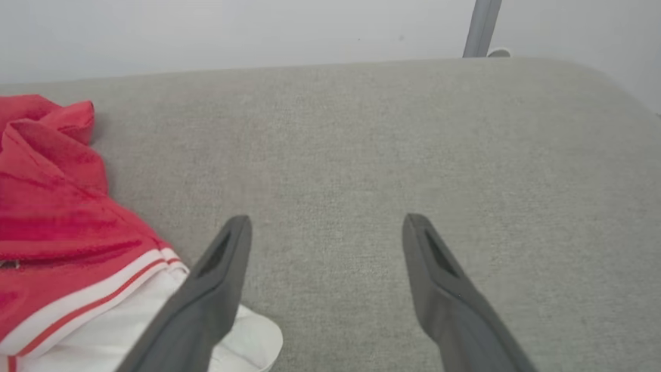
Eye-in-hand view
Q1. How far away from the viewer does pixel (587, 170) sit, in centimetres? Return JSON.
A1. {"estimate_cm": 29.4}

Q2. Pixel (349, 131) and pixel (255, 1): which of them is farther from the lens? Return JSON.
A2. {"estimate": "pixel (255, 1)"}

Q3. Depth check: which is nearer the camera, pixel (122, 45) or pixel (145, 218)? Return JSON.
A3. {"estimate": "pixel (145, 218)"}

Q4. Please tell me the depth of pixel (583, 182) as seen from the camera. Report lengths in centimetres. Return JSON.
A4. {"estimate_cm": 28.4}

Q5. depth of pixel (309, 101)
Report lengths in centimetres. Return JSON.
A5. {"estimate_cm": 35.5}

